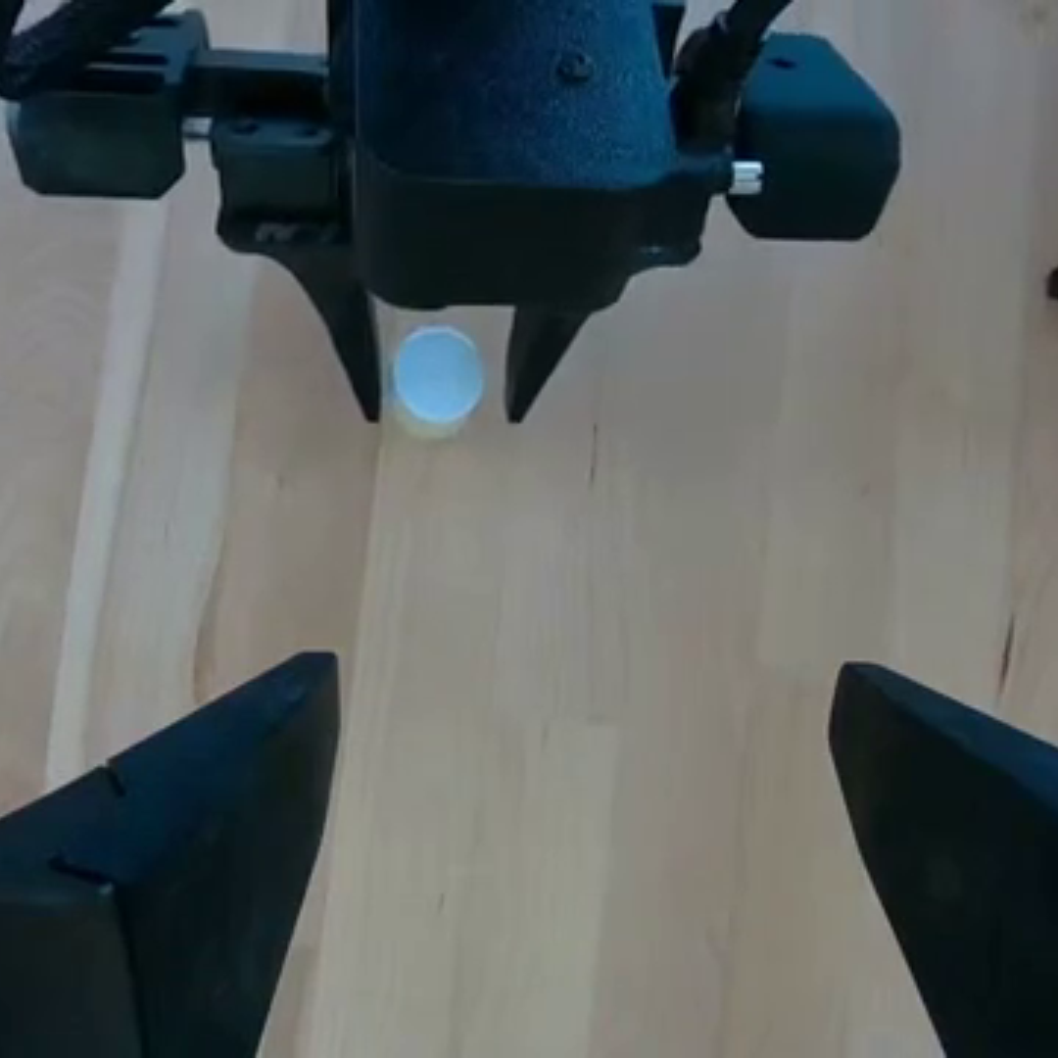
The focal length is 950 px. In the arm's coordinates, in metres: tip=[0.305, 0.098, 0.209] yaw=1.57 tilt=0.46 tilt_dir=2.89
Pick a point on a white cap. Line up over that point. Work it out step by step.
White cap: at (439, 380)
Going straight down, the gripper lands at: (456, 657)
Gap right in the picture ≈ -0.010 m
Gap up in the picture ≈ 0.080 m
Picture right, in the arm's axes = (cos(yaw), sin(yaw)) = (cos(1.57), sin(1.57)) = (0.001, 1.000)
Picture up, in the arm's axes = (-sin(yaw), cos(yaw)) = (-1.000, 0.001)
Move = gap right × picture right + gap up × picture up = -0.010 × (0.001, 1.000) + 0.080 × (-1.000, 0.001) = (-0.080, -0.010) m
New position = tip + move = (0.305, 0.098) + (-0.080, -0.010) = (0.225, 0.088) m
Distance to move = √((-0.080)² + (-0.010)²) = 0.081 m
Lined up before moving (within 0.02 m)? 0.081 ≥ 0.02, so no
